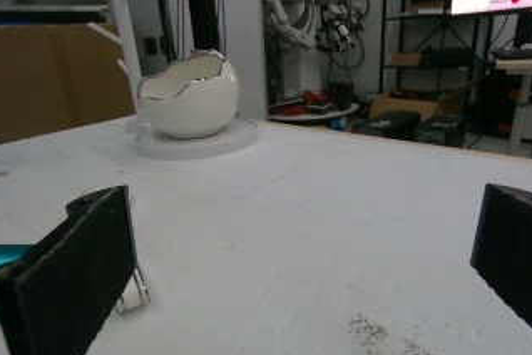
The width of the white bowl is 12.5 cm.
